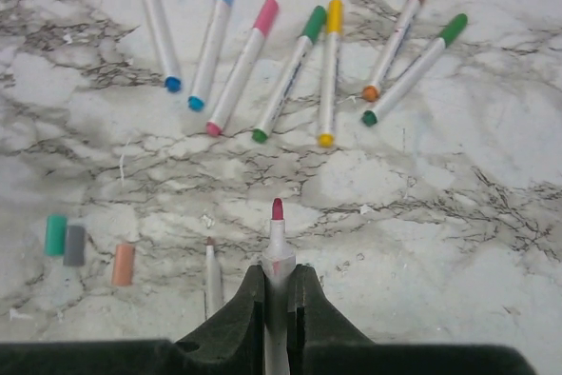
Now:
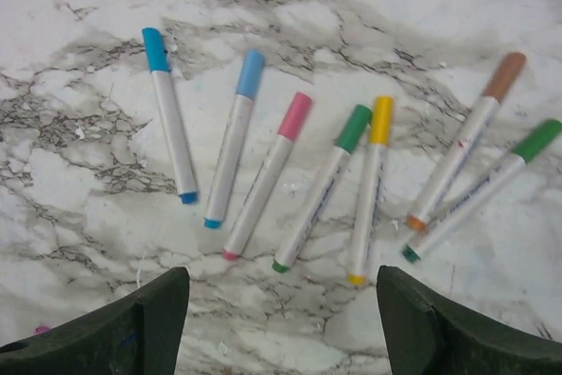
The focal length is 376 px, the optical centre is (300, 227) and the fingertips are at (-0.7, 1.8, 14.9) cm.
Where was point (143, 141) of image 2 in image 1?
[130, 43]
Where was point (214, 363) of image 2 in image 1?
[198, 236]
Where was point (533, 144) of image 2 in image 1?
[449, 30]
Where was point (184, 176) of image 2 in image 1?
[170, 64]
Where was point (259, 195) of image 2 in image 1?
[238, 75]
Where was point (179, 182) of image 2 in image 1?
[166, 68]
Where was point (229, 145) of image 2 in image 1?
[211, 37]
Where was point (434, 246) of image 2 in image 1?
[385, 112]
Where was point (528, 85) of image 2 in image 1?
out of view
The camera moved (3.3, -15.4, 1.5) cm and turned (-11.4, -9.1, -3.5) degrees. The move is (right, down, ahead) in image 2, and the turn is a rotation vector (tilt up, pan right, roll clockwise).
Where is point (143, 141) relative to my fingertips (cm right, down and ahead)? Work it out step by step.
Same point in image 1: (130, 43)
Lens distortion: small
Corrected for the turn = (130, 43) rotated by (11.4, 9.1, 3.5) degrees = (195, -56)
Shift in y = -56 - 141 = -197 px
Pixels from centre = -56 - 227 = -283 px
Depth = (focal length · move down - pixels from centre · move ahead) / shift = (376 · (-15.4) - (-283) · 1.5) / (-197) = (-5790.4 - (-424.5)) / (-197) = -5365.9 / (-197) = 27.2 cm
Right of the camera = (x - centre x) · depth / focal length = (143 - 300) · 27.2 / 376 = -11.4 cm
Down from the camera = (y - centre y) · depth / focal length = (141 - 227) · 27.2 / 376 = -6.2 cm
Offset = (right, down, depth) - fingertips = (-11.4, -6.2, 27.2) - (-0.7, 1.8, 14.9) = (-10.7, -8.0, 12.3) cm
Would closing now pinch that exact spot? no
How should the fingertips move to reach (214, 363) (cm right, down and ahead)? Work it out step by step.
Same point in image 1: (198, 236)
Lens distortion: small
Corrected for the turn = (198, 236) rotated by (11.4, 9.1, 3.5) degrees = (261, 157)
Shift in y = 157 - 363 = -206 px
Pixels from centre = 157 - 227 = -70 px
Depth = (focal length · move down - pixels from centre · move ahead) / shift = (376 · (-15.4) - (-70) · 1.5) / (-206) = (-5790.4 - (-105)) / (-206) = -5685.4 / (-206) = 27.6 cm
Right of the camera = (x - centre x) · depth / focal length = (214 - 300) · 27.6 / 376 = -6.3 cm
Down from the camera = (y - centre y) · depth / focal length = (363 - 227) · 27.6 / 376 = 10.0 cm
Offset = (right, down, depth) - fingertips = (-6.3, 10.0, 27.6) - (-0.7, 1.8, 14.9) = (-5.6, 8.2, 12.7) cm
Would closing now pinch that exact spot? no
